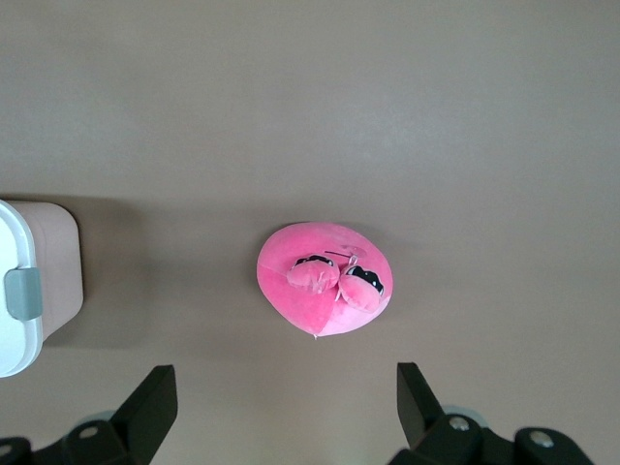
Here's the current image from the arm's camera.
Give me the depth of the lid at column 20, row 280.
~452 mm

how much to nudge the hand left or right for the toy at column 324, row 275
Right 26 mm

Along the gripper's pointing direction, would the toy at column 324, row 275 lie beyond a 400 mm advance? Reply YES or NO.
NO

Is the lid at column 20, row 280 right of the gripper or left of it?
Left

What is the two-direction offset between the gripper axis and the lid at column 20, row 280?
Left 341 mm; down 30 mm

